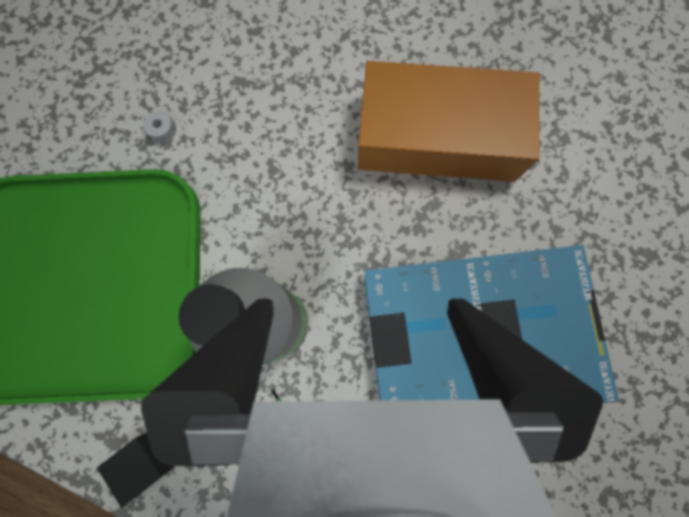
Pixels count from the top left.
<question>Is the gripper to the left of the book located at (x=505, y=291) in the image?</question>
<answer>yes</answer>
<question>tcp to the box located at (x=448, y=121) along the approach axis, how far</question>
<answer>approximately 21.8 centimetres</answer>
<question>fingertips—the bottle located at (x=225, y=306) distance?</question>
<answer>approximately 7.5 centimetres</answer>
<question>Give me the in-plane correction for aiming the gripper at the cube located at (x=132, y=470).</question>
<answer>left by 16.8 centimetres / down by 19.3 centimetres</answer>
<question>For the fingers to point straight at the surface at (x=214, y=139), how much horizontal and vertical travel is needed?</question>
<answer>left by 12.8 centimetres / up by 2.1 centimetres</answer>
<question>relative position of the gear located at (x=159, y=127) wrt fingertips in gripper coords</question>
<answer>left by 18.3 centimetres / up by 3.2 centimetres / forward by 28.4 centimetres</answer>
